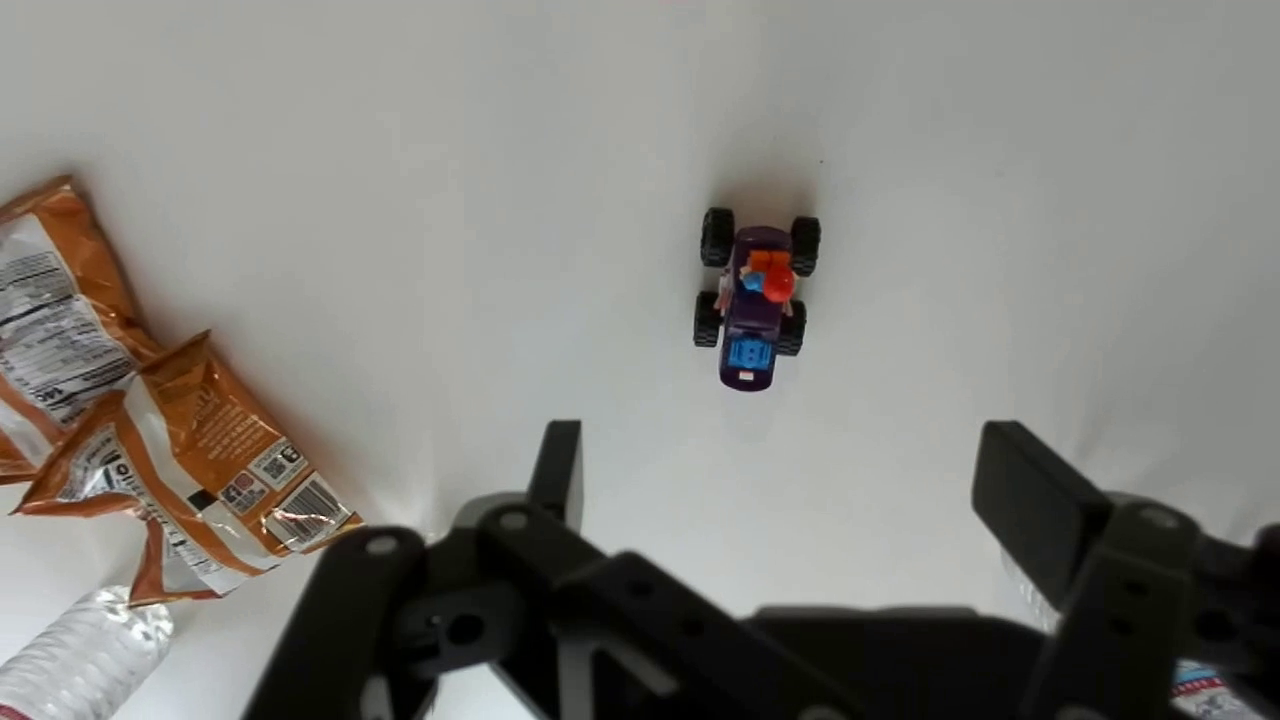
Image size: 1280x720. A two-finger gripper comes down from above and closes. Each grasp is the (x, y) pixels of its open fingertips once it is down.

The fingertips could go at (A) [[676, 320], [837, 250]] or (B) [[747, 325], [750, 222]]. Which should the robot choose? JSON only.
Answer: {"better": "A", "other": "finger_hits_object"}

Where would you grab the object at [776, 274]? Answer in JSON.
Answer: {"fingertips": [[693, 294], [801, 304]]}

